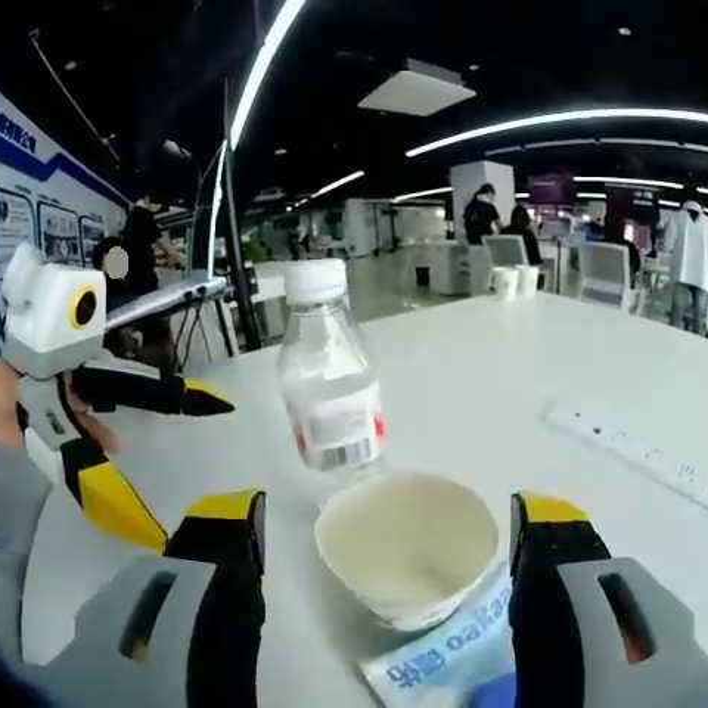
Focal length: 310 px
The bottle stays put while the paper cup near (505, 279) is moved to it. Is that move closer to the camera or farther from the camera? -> Closer
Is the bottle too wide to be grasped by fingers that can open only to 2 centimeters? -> Yes
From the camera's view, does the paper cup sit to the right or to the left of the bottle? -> Right
